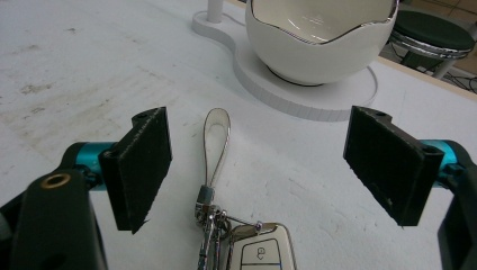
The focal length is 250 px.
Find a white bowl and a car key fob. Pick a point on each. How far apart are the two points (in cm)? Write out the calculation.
White bowl: at (325, 53), depth: about 19.4 cm
Car key fob: at (260, 251), depth: about 12.7 cm
Difference across the image: about 13.9 cm
Depth difference = 19.4 - 12.7 = 6.7 cm
Distance = sqrt(difference across the image^2 + depth difference^2) = sqrt(13.9^2 + 6.7^2) = 15.4 cm
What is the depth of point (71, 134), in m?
0.181
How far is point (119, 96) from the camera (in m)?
0.217
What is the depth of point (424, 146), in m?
0.077
